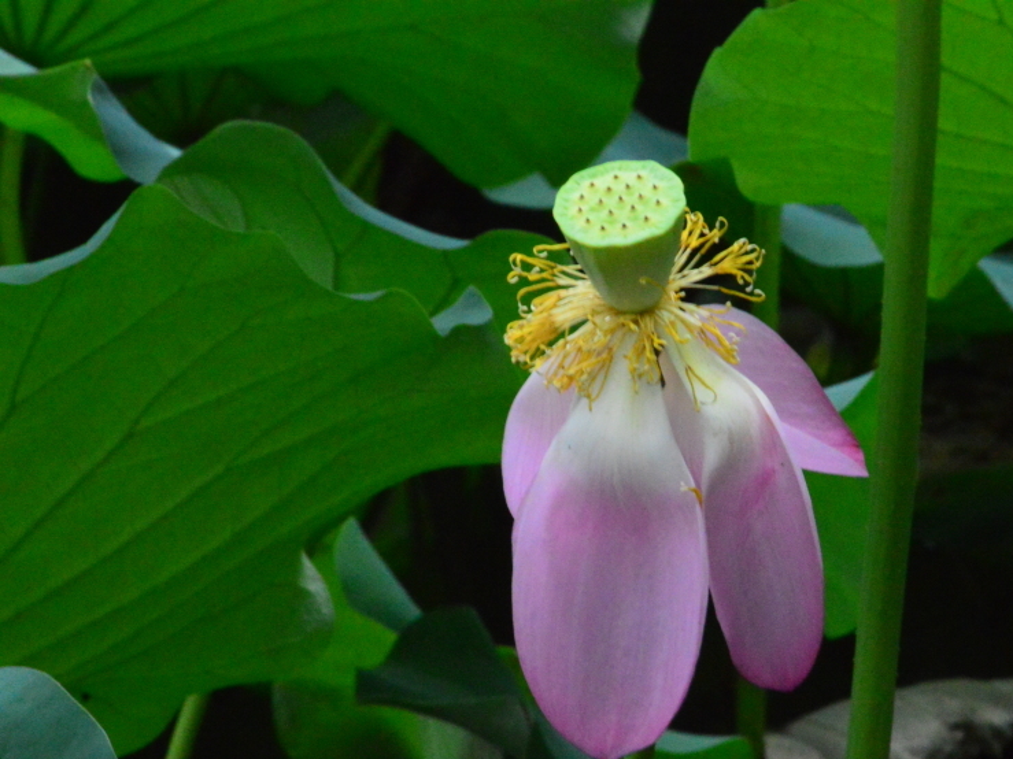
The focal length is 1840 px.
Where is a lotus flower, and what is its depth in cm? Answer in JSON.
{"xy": [658, 482], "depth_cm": 43.4}
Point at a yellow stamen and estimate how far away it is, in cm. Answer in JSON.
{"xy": [602, 330], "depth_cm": 45.8}
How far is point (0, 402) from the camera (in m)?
0.602
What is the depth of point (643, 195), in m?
0.447
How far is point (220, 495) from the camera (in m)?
0.665
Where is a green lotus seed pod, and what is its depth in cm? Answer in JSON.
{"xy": [624, 229], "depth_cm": 43.9}
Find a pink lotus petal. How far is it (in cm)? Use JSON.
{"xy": [610, 573], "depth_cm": 42.7}
